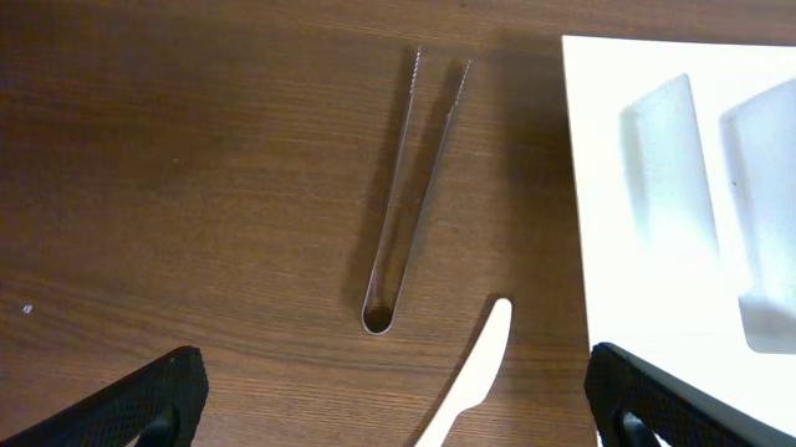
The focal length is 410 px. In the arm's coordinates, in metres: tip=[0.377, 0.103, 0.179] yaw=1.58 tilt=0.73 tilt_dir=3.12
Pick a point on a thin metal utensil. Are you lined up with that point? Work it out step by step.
Thin metal utensil: at (377, 309)
Going straight down, the gripper lands at: (390, 347)
Offset right in the image ≈ -0.010 m
Offset up in the image ≈ 0.025 m
Image right, in the arm's axes = (cos(yaw), sin(yaw)) = (cos(1.58), sin(1.58)) = (-0.009, 1.000)
Image up, in the arm's axes = (-sin(yaw), cos(yaw)) = (-1.000, -0.009)
Move = offset right * image right + offset up * image up = -0.010 * (-0.009, 1.000) + 0.025 * (-1.000, -0.009) = (-0.025, -0.010) m
Goal = tip + move = (0.377, 0.103) + (-0.025, -0.010) = (0.352, 0.093) m
Distance to move = sqrt((-0.025)^2 + (-0.010)^2) = 0.027 m
Lined up (within 0.02 m)? 0.027 >= 0.02, so no
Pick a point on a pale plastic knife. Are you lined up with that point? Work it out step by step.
Pale plastic knife: at (470, 386)
Going straight down, the gripper lands at: (390, 347)
Offset right in the image ≈ 0.055 m
Offset up in the image ≈ -0.026 m
Image right, in the arm's axes = (cos(yaw), sin(yaw)) = (cos(1.58), sin(1.58)) = (-0.009, 1.000)
Image up, in the arm's axes = (-sin(yaw), cos(yaw)) = (-1.000, -0.009)
Move = offset right * image right + offset up * image up = 0.055 * (-0.009, 1.000) + (-0.026) * (-1.000, -0.009) = (0.026, 0.055) m
Goal = tip + move = (0.377, 0.103) + (0.026, 0.055) = (0.403, 0.158) m
Distance to move = sqrt(0.026^2 + 0.055^2) = 0.061 m
Lined up (within 0.02 m)? 0.061 >= 0.02, so no
